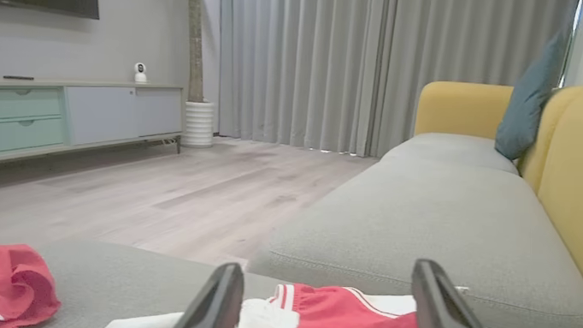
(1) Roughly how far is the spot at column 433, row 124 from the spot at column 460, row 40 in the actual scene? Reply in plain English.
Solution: ~1.08 m
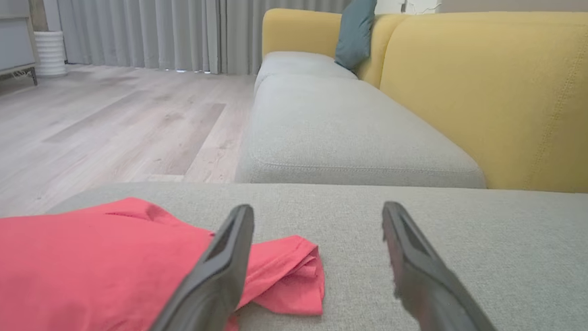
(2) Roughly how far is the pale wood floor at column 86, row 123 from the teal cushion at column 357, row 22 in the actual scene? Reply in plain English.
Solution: ~1.60 m
